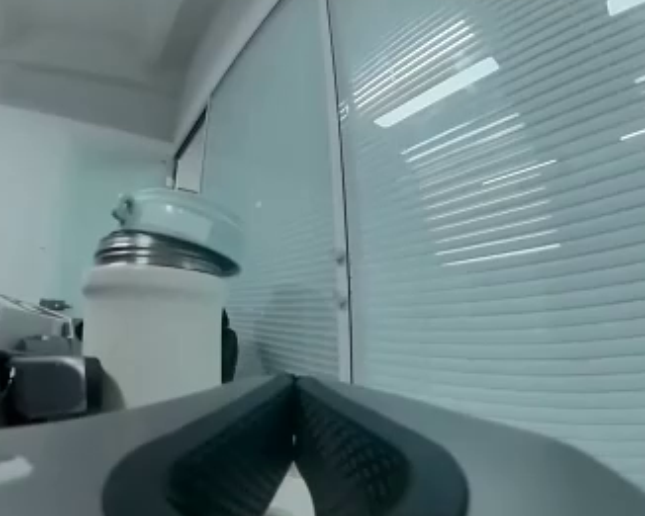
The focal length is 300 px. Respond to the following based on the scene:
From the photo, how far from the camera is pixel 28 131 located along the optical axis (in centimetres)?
160.4

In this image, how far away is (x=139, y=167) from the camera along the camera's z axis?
218.8 centimetres

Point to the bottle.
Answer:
(155, 317)

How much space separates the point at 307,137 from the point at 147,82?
2.54 m

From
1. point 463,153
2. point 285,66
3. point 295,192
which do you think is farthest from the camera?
point 285,66

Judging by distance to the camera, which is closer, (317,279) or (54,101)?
(317,279)

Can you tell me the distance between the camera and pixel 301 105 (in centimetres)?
87.6

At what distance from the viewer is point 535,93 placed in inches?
15.18

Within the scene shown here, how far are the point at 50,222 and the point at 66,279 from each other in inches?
17.62

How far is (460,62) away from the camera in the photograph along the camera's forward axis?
48.7 centimetres

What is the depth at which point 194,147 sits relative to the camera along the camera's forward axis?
7.054 feet

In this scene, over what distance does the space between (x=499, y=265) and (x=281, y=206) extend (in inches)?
25.18

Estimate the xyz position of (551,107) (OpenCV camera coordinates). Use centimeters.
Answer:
(35.4, -22.1, 36.9)

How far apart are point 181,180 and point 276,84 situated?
170.6cm

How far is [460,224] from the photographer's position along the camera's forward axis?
1.608 ft

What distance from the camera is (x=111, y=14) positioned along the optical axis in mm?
1724

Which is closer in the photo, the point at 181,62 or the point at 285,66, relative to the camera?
the point at 285,66

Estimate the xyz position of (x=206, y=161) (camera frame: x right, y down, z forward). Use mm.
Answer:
(-652, -545, 1563)
